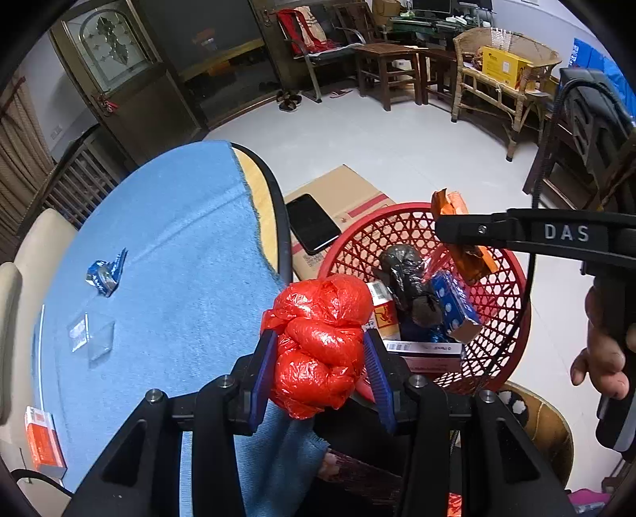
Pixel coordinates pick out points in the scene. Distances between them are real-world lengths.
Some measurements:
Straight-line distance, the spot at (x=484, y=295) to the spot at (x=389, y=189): ninety-eight centimetres.
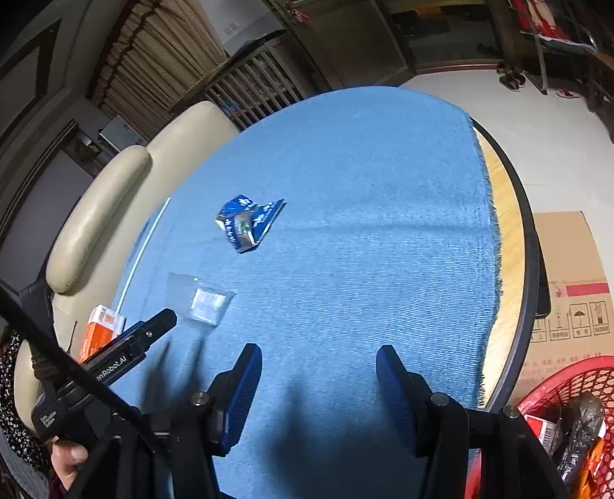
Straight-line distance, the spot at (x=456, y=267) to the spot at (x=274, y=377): seventeen centimetres.
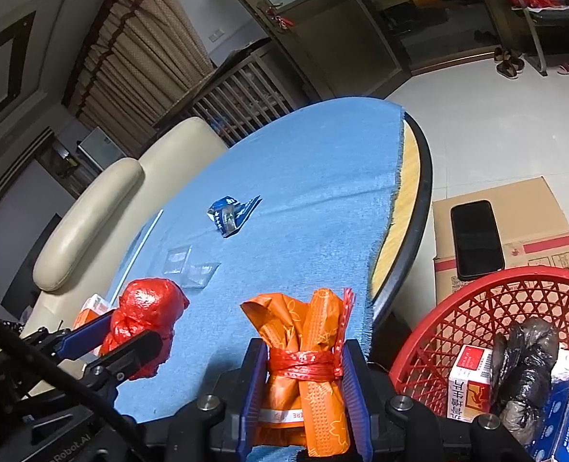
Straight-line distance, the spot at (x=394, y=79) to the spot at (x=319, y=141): two hundred thirteen centimetres.
